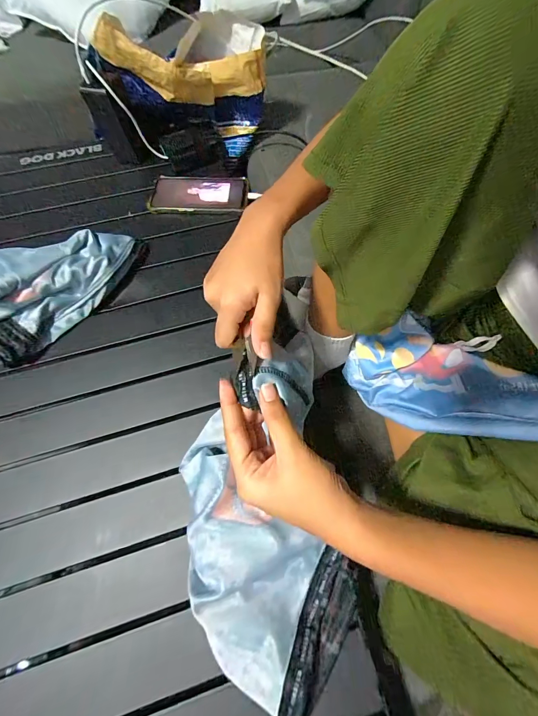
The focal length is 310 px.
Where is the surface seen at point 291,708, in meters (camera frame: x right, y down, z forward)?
(0.021, 0.272, 0.297)

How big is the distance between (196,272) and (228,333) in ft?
0.798

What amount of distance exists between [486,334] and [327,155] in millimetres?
283

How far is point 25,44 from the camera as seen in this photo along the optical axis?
77.3cm

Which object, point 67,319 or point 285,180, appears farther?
point 67,319

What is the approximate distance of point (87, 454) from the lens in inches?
15.57

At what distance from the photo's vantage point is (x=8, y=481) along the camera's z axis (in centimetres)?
39.2

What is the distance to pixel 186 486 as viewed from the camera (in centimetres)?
37.4

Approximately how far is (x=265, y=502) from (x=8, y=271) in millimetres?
422

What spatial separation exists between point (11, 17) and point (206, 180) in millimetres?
916

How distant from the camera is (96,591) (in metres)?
0.354

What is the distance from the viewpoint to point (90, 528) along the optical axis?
373 millimetres

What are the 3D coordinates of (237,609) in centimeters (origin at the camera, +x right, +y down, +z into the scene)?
(-2.5, 21.8, 32.3)

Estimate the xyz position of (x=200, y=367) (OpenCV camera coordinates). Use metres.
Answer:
(-0.086, 0.006, 0.420)

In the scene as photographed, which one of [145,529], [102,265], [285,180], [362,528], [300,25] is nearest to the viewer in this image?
[362,528]

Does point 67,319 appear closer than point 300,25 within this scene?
Yes

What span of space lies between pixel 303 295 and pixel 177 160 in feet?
1.141

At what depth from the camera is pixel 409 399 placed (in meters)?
0.394

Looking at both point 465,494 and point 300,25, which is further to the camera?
point 300,25

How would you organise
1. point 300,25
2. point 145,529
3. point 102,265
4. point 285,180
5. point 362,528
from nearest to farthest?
1. point 362,528
2. point 285,180
3. point 145,529
4. point 102,265
5. point 300,25

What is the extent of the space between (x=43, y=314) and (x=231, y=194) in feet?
1.083

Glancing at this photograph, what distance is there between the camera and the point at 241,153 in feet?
1.988

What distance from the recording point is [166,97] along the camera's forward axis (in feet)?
1.636
